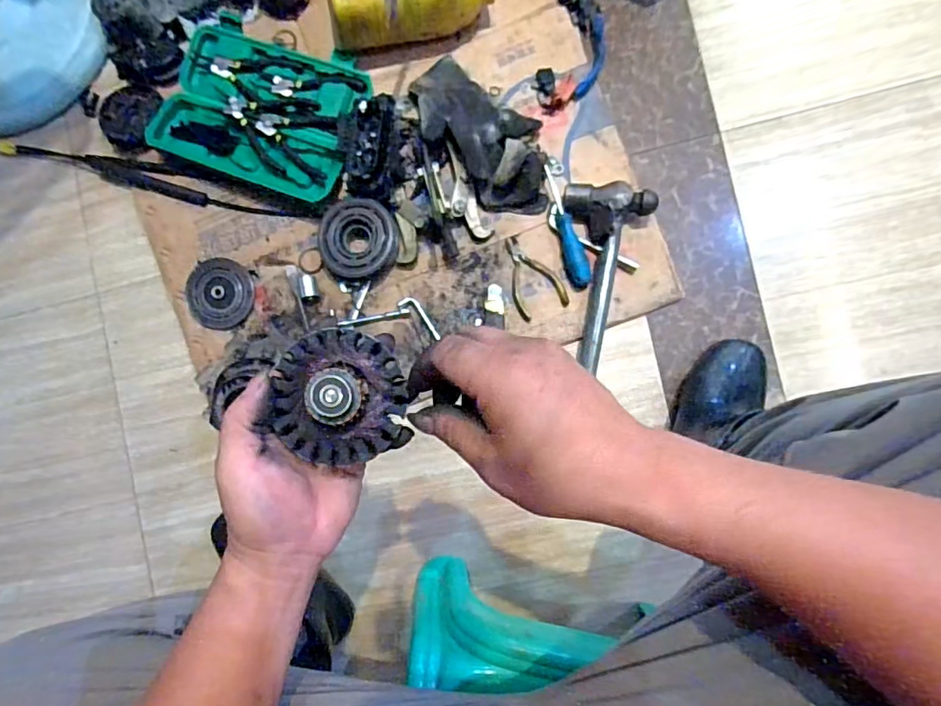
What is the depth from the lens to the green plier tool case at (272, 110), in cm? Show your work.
Opposite edges: (159, 107), (342, 174)
Actual size across the line of sight ≈ 29.7 cm
Size in pixels = sqrt((342 - 159)^2 + (174 - 107)^2) = 195 px
Focal length ≈ 530 px
Distance from the camera = focal length * actual size / size in pixels = 530 * 29.7 / 195 = 80.7 cm
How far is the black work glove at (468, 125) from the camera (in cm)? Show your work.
Opposite edges: (422, 74), (541, 203)
Actual size across the line of sight ≈ 24.7 cm
Size in pixels = sqrt((541 - 422)^2 + (203 - 74)^2) = 176 px
Distance from the camera = focal length * actual size / size in pixels = 530 * 24.7 / 176 = 74.4 cm
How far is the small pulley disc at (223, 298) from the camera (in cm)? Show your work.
Opposite edges: (219, 257), (219, 331)
Actual size across the line of sight ≈ 11.3 cm
Size in pixels = 331 - 257 = 74 px
Distance from the camera = focal length * actual size / size in pixels = 530 * 11.3 / 74 = 80.9 cm
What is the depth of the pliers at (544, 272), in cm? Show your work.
Opposite edges: (507, 238), (567, 306)
Actual size across the line of sight ≈ 12.9 cm
Size in pixels = sqrt((567 - 507)^2 + (306 - 238)^2) = 91 px
Distance from the camera = focal length * actual size / size in pixels = 530 * 12.9 / 91 = 75.1 cm
